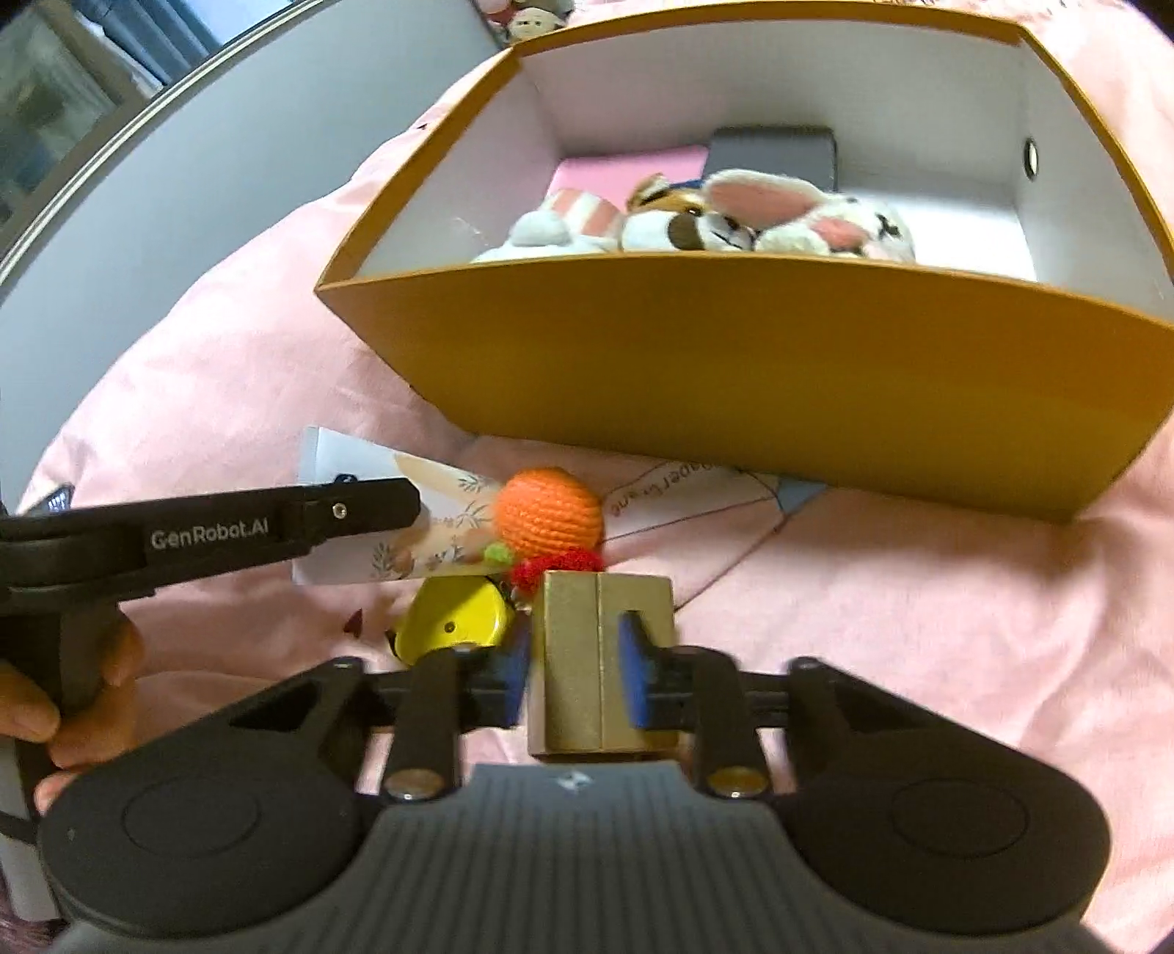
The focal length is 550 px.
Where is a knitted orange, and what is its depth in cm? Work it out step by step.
Location: (544, 514)
Opposite edges: (495, 517), (600, 505)
Span in pixels = sqrt((600 - 495)^2 + (517 - 505)^2) = 106 px
True span: about 4.1 cm
Depth = focal length * true span / span in pixels = 550 * 4.1 / 106 = 21.3 cm
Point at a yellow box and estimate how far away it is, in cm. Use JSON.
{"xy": [1004, 372], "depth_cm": 10.9}
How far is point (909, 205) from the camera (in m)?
0.24
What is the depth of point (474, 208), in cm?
25.3
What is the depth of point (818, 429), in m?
0.17
